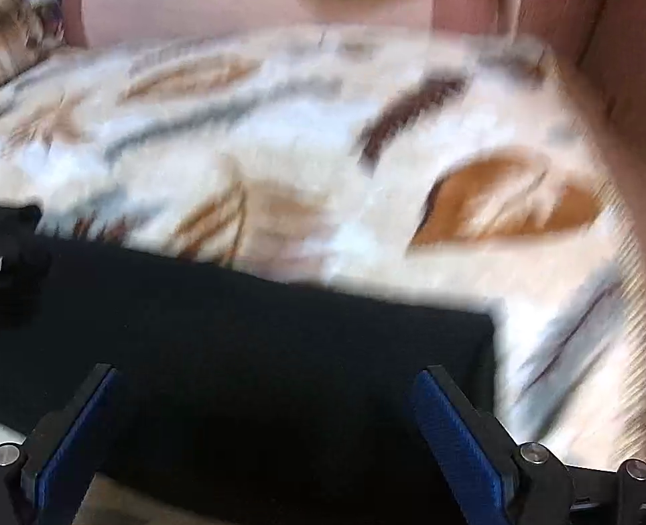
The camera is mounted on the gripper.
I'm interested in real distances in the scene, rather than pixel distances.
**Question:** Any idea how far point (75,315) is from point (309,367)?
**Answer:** The distance separating point (75,315) and point (309,367) is roughly 11.8cm.

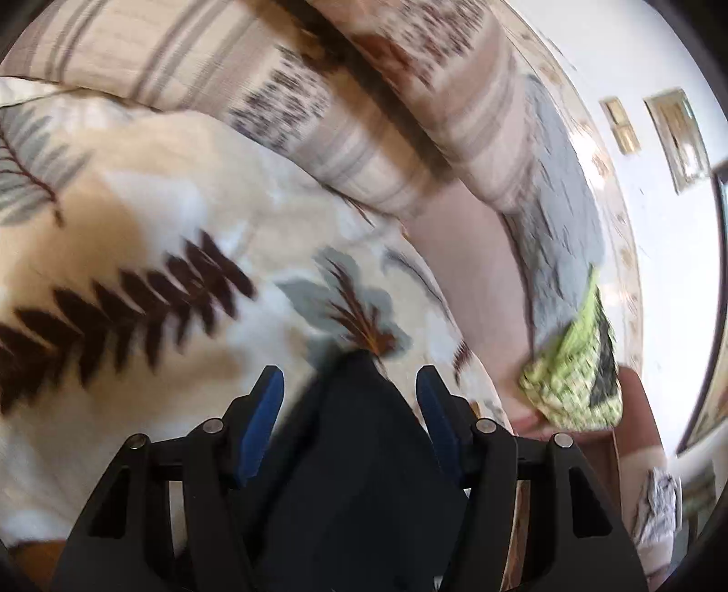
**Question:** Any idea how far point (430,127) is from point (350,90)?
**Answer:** The distance separating point (430,127) and point (350,90) is roughly 7.1cm.

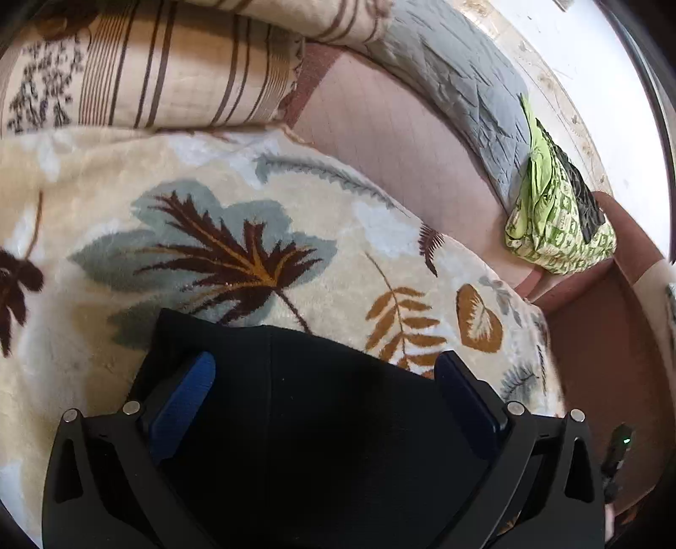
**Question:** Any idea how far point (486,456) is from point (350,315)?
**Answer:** The distance separating point (486,456) and point (350,315) is roughly 12.5cm.

